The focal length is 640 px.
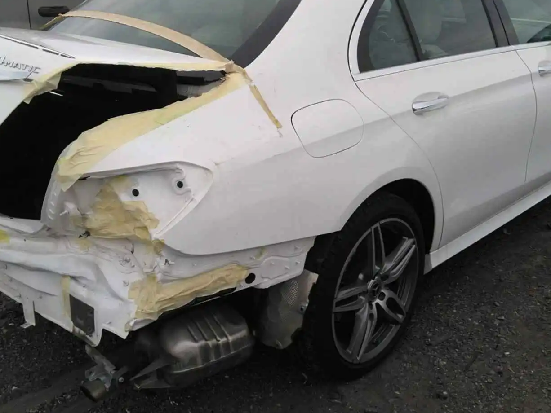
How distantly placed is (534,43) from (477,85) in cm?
84

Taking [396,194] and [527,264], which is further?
[527,264]

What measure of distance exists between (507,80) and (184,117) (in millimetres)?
2001

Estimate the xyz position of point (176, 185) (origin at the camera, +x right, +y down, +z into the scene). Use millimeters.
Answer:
(-291, -63, 1860)

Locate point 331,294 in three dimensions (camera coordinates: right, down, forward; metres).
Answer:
(0.22, 0.34, 2.46)

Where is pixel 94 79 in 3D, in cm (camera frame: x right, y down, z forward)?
(-65, -46, 227)

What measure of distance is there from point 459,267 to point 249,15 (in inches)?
82.6

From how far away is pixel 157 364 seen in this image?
7.09 feet

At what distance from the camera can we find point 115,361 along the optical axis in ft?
7.21

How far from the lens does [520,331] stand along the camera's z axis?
125 inches

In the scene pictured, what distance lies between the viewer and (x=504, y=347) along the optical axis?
3053mm

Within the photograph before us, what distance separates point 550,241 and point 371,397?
80.7 inches

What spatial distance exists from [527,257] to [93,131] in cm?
296

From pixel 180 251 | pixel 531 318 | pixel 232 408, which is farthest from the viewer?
pixel 531 318

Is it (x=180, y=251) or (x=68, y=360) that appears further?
(x=68, y=360)

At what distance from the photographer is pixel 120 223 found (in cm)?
190

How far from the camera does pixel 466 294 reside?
3525 mm

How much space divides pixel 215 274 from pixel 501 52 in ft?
7.11

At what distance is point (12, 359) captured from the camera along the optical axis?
2903 millimetres

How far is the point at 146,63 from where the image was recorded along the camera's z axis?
198cm

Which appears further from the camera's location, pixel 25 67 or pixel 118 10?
pixel 118 10

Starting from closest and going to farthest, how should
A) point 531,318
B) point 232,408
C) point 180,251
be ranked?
point 180,251 < point 232,408 < point 531,318

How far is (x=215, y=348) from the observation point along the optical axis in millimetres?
2191
